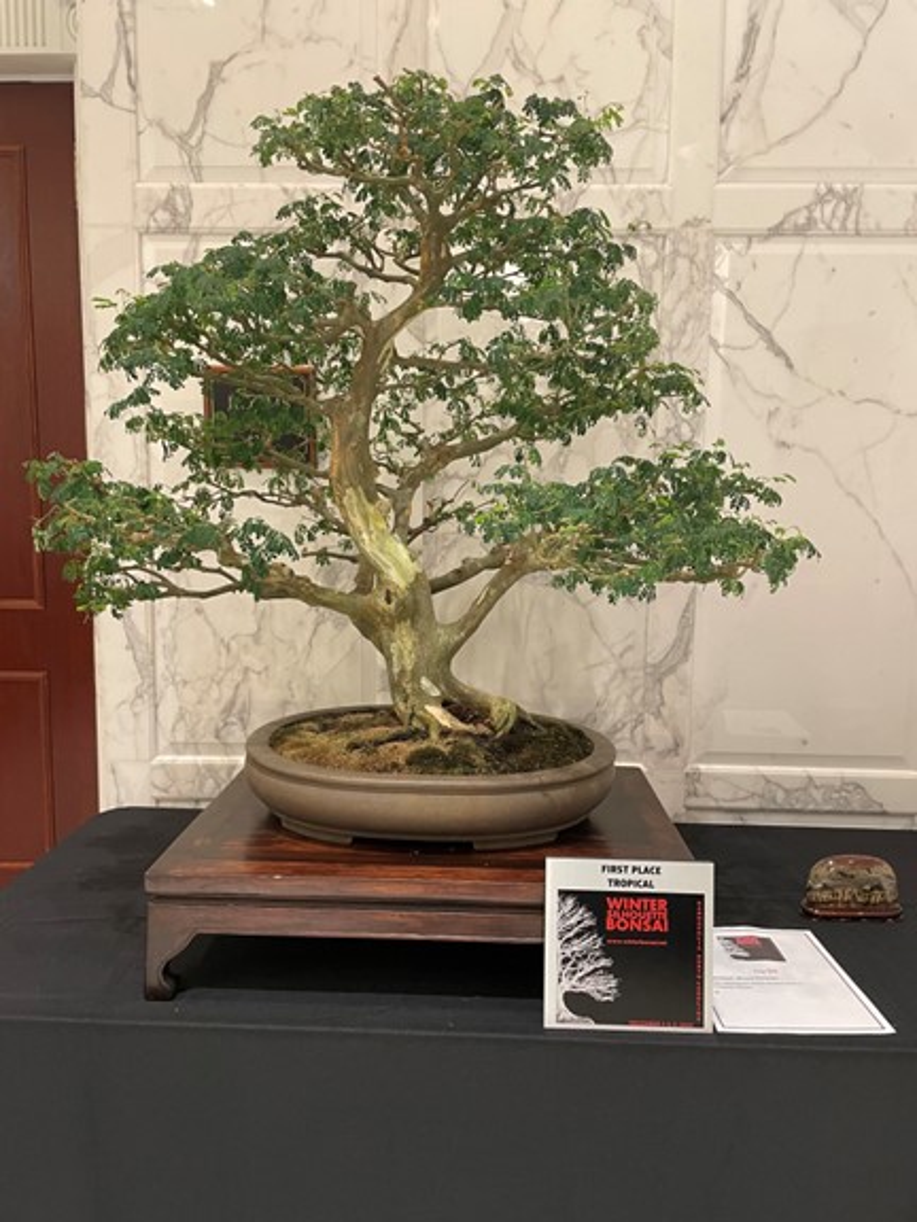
**Question:** Quick one: depth of the small bronze figurine (centimetres)? Leave out the unit.
**Answer:** 242

**Question:** I need the actual distance from the wooden display stand at column 372, row 879 to the small bronze figurine at column 852, row 889, not the on-screen one. Answer in centimetres. Leave out the unit.
**Answer:** 74

**Question:** From the camera, how far is the wooden display stand (centimetres)? Leave out the unit.
**Answer:** 210

**Question:** Distance, the brown ceramic bonsai pot at column 427, row 798 to the brochure on table at column 786, row 987 (centimetres)? Leave out the unit.
**Answer:** 52

**Question:** how far away is the point at column 563, row 631 from the point at column 22, row 936
Answer in centimetres. Leave out the unit.
**Answer:** 110

**Question:** closer to camera: the point at column 22, row 936 or the point at column 903, row 775?
**Answer:** point at column 22, row 936

